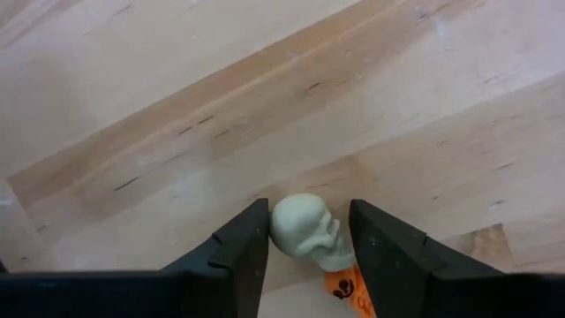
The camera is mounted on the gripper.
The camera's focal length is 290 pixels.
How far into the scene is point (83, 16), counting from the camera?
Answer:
108 millimetres
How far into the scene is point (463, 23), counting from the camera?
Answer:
90 millimetres
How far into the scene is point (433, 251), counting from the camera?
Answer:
67 millimetres
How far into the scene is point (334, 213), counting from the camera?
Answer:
112 millimetres
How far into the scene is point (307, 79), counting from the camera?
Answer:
101 millimetres
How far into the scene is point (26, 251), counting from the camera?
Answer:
143 millimetres
